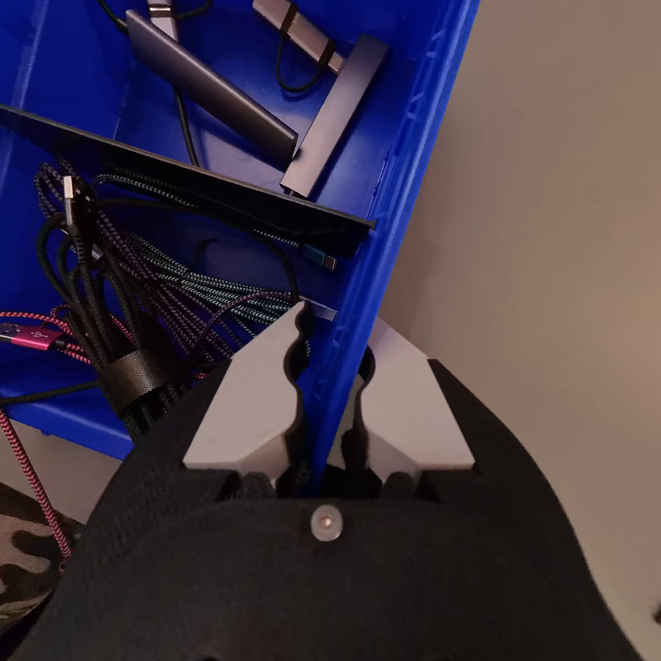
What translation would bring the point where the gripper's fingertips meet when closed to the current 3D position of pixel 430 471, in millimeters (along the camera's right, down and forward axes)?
(22, 46, -90)

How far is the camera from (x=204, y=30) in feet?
0.582

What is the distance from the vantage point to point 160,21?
16.3 cm

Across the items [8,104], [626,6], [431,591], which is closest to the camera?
[431,591]

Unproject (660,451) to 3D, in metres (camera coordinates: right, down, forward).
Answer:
(0.209, 0.077, 0.176)

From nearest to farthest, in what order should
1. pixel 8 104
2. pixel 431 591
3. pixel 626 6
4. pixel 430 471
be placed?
1. pixel 431 591
2. pixel 430 471
3. pixel 8 104
4. pixel 626 6

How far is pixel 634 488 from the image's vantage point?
178 mm

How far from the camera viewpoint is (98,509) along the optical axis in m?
0.054

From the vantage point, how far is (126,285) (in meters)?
0.135

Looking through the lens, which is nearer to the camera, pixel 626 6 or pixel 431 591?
pixel 431 591

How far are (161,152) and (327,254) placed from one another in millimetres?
133

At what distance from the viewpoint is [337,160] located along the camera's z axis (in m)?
0.178

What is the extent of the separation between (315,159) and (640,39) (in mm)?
210

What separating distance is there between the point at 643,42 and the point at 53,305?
401 mm

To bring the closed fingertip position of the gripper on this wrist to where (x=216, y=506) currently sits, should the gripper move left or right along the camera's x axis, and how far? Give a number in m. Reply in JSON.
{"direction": "left", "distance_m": 0.022}

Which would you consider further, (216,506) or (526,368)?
(526,368)

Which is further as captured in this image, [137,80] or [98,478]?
[98,478]

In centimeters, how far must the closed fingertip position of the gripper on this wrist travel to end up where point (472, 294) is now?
9.8

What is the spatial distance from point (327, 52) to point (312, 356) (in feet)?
0.607

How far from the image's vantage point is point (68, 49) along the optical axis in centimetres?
15.2

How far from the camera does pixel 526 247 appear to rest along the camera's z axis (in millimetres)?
178

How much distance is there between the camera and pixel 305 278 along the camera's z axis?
0.596 ft

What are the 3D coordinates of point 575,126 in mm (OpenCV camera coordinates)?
(153, -127, 173)

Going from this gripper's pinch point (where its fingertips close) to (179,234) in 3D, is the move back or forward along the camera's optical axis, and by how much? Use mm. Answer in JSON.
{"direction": "forward", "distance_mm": 32}

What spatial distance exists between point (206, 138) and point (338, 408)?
7.62 inches

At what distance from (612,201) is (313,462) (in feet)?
0.769

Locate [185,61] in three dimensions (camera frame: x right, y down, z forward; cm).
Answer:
(-7.9, -14.7, 15.2)
